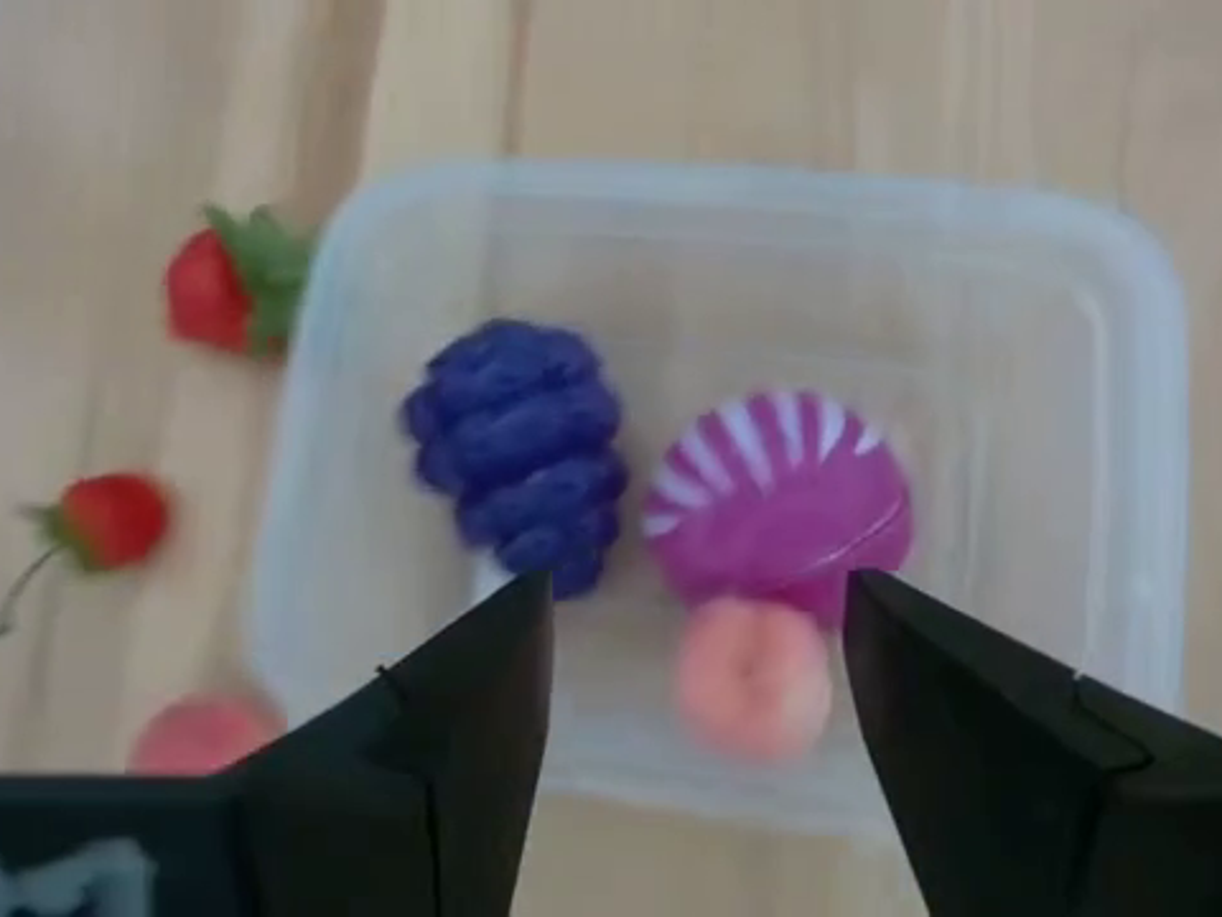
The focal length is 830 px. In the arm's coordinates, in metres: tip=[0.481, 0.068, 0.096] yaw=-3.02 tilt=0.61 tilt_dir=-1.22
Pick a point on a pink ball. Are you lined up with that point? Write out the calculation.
Pink ball: pixel (780, 508)
Going straight down, the gripper lands at: (713, 619)
Error right in the image ≈ 0.013 m
Error up in the image ≈ 0.021 m
Image right, in the arm's axes = (cos(yaw), sin(yaw)) = (cos(-3.02), sin(-3.02)) = (-0.993, -0.121)
Image up, in the arm's axes = (-sin(yaw), cos(yaw)) = (0.121, -0.993)
Move = error right × image right + error up × image up = 0.013 × (-0.993, -0.121) + 0.021 × (0.121, -0.993) = (-0.010, -0.022) m
Goal = tip + move = (0.481, 0.068) + (-0.010, -0.022) = (0.471, 0.046) m
Length of the move = √((-0.010)² + (-0.022)²) = 0.024 m
Lined up (within 0.02 m)? 0.024 ≥ 0.02, so no
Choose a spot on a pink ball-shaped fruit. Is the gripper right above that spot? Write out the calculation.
Pink ball-shaped fruit: pixel (752, 671)
Going straight down, the gripper lands at: (713, 619)
Error right in the image ≈ 0.007 m
Error up in the image ≈ -0.010 m
Image right, in the arm's axes = (cos(yaw), sin(yaw)) = (cos(-3.02), sin(-3.02)) = (-0.993, -0.121)
Image up, in the arm's axes = (-sin(yaw), cos(yaw)) = (0.121, -0.993)
Move = error right × image right + error up × image up = 0.007 × (-0.993, -0.121) + (-0.010) × (0.121, -0.993) = (-0.008, 0.009) m
Goal = tip + move = (0.481, 0.068) + (-0.008, 0.009) = (0.473, 0.077) m
Length of the move = √((-0.008)² + 0.009²) = 0.012 m
Lined up (within 0.02 m)? 0.012 < 0.02, so yes
